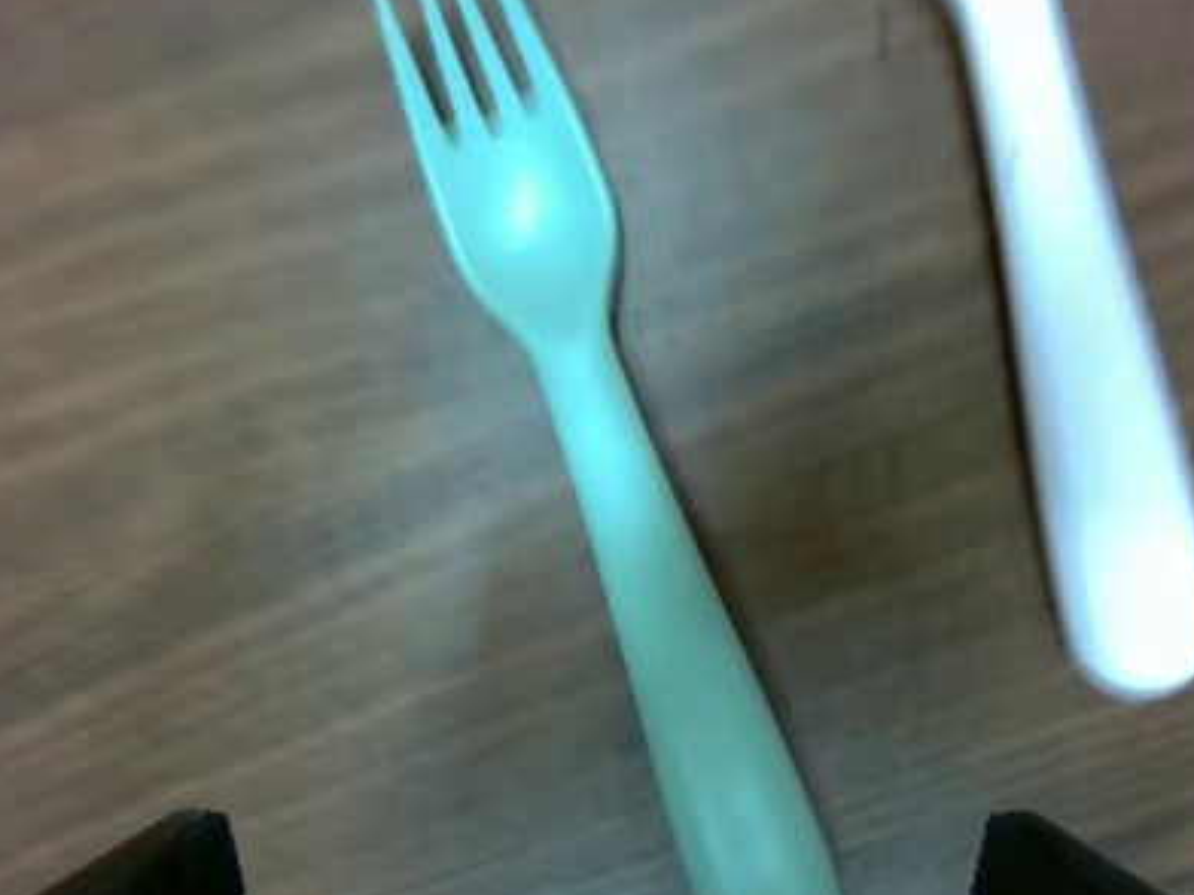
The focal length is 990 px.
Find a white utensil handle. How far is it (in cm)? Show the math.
Position in the image: (1098, 421)
Endpoints: (1012, 337), (1145, 304)
Size in the image = sqrt((1145 - 1012)**2 + (337 - 304)**2) = 137 px
True size ~ 1.9 cm
Distance from the camera = focal length * true size / size in the image = 990 * 1.9 / 137 = 13.7 cm
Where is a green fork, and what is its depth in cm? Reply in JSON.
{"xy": [616, 485], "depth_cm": 14.9}
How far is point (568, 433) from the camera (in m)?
0.15
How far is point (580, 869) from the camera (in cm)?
16.4
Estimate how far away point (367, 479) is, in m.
0.16
